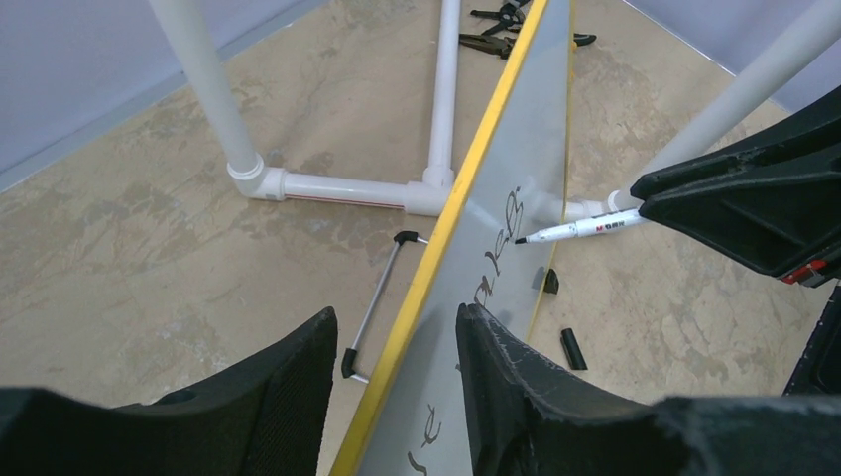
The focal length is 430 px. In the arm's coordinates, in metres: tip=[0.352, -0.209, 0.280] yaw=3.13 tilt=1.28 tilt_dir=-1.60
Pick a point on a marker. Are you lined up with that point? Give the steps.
Marker: at (605, 223)
Going straight down, the gripper lands at: (404, 311)
Offset right in the picture ≈ 0.111 m
Offset up in the picture ≈ 0.068 m
Picture right, in the arm's axes = (cos(yaw), sin(yaw)) = (cos(3.13), sin(3.13)) = (-1.000, 0.012)
Picture up, in the arm's axes = (-sin(yaw), cos(yaw)) = (-0.012, -1.000)
Move = offset right × picture right + offset up × picture up = 0.111 × (-1.000, 0.012) + 0.068 × (-0.012, -1.000) = (-0.112, -0.067) m
New position = tip + move = (0.352, -0.209) + (-0.112, -0.067) = (0.240, -0.276) m
Distance to move = √((-0.112)² + (-0.067)²) = 0.131 m
Lined up (within 0.02 m)? 0.131 ≥ 0.02, so no
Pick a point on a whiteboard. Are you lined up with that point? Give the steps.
Whiteboard: at (512, 174)
Going straight down, the gripper lands at: (404, 311)
Offset right in the picture ≈ 0.052 m
Offset up in the picture ≈ 0.080 m
Picture right, in the arm's axes = (cos(yaw), sin(yaw)) = (cos(3.13), sin(3.13)) = (-1.000, 0.012)
Picture up, in the arm's axes = (-sin(yaw), cos(yaw)) = (-0.012, -1.000)
Move = offset right × picture right + offset up × picture up = 0.052 × (-1.000, 0.012) + 0.080 × (-0.012, -1.000) = (-0.053, -0.079) m
New position = tip + move = (0.352, -0.209) + (-0.053, -0.079) = (0.299, -0.288) m
Distance to move = √((-0.053)² + (-0.079)²) = 0.095 m
Lined up (within 0.02 m)? 0.095 ≥ 0.02, so no
